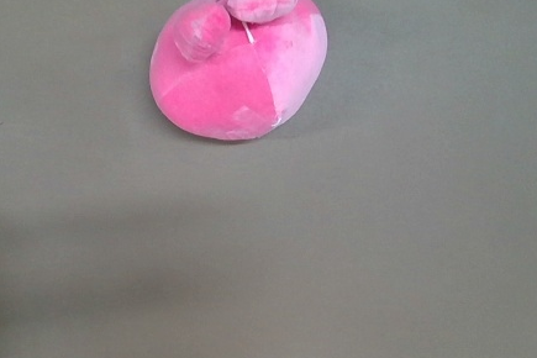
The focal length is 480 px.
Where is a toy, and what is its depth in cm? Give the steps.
Location: (238, 56)
Edge pixels: (168, 116), (311, 1)
Apparent size = √((311 - 168)² + (116 - 1)²) = 184 px
Physical size ≈ 17.9 cm
Distance from the camera = focal length · physical size / apparent size = 480 · 17.9 / 184 = 46.7 cm
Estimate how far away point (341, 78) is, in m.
0.561
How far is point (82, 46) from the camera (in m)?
0.560
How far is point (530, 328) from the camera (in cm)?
61.8
